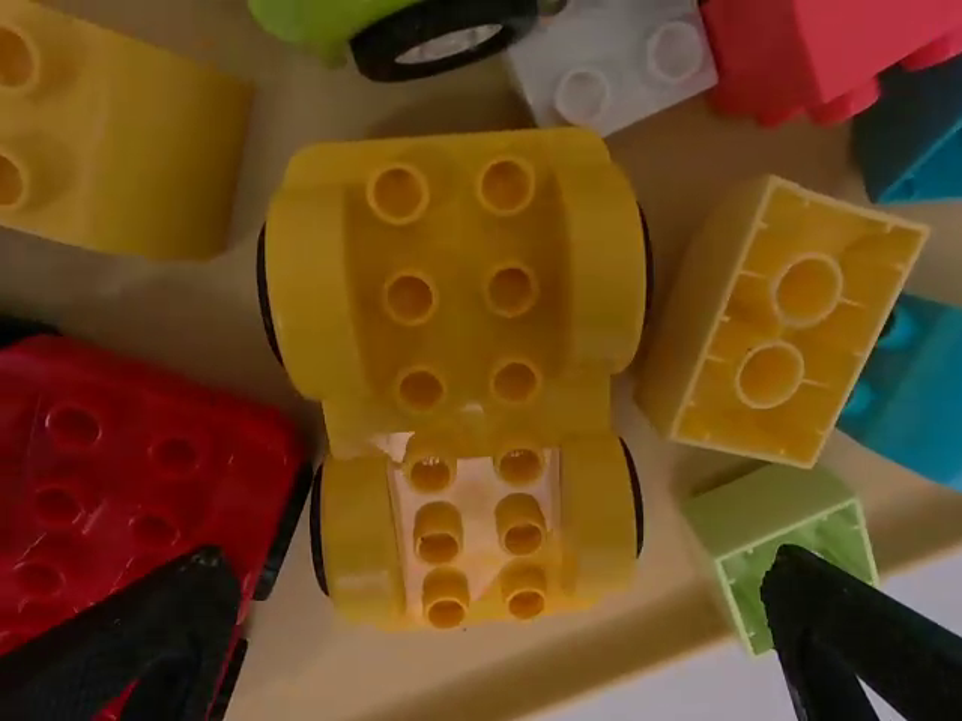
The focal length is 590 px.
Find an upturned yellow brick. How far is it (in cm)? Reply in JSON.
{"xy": [782, 319], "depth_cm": 10.3}
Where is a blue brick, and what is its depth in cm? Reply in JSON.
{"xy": [919, 391], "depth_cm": 11.6}
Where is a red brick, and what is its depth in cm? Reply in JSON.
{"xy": [825, 54], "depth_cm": 8.0}
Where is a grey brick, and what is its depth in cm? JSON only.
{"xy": [617, 60], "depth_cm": 9.7}
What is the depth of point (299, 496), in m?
0.120
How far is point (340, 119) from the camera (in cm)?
10.5
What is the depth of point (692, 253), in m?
0.112
